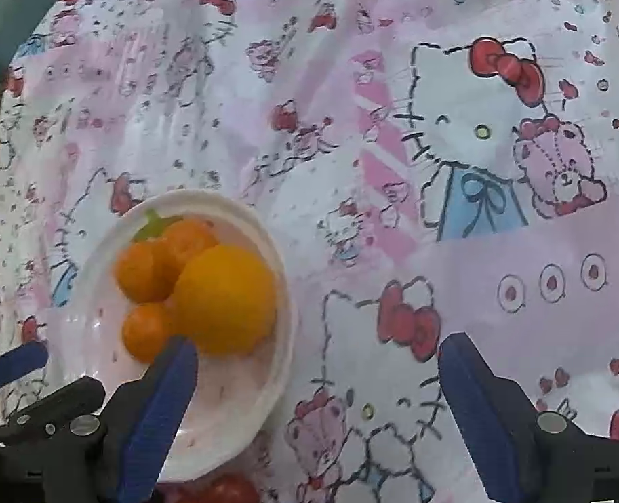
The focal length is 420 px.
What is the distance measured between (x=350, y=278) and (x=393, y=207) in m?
0.045

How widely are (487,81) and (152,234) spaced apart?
0.252 m

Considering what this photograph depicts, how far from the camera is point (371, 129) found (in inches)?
9.79

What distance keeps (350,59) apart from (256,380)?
0.750ft

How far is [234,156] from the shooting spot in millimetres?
295

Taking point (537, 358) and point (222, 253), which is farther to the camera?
point (222, 253)

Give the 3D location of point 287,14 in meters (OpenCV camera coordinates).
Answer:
(-0.020, -0.209, 0.328)

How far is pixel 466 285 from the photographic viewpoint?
7.71 inches

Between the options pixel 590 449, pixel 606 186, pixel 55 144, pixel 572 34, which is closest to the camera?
pixel 590 449

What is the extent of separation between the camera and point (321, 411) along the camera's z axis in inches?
8.41

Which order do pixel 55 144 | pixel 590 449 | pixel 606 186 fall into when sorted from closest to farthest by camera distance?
pixel 590 449 → pixel 606 186 → pixel 55 144

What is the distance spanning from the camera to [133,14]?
0.420 meters

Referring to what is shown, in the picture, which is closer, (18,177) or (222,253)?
(222,253)

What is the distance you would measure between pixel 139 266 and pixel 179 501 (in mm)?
158

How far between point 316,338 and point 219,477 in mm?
106

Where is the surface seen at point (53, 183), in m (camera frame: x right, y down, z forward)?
(-0.262, -0.067, 0.366)

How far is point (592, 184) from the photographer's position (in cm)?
17.7

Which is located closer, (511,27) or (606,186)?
(606,186)

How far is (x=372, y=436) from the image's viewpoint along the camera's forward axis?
18.6 cm

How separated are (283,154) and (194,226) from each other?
77mm

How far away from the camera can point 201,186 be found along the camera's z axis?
0.983ft

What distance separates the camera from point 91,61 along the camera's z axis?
40.8cm

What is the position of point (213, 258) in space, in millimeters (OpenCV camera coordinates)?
(-51, 4, 221)
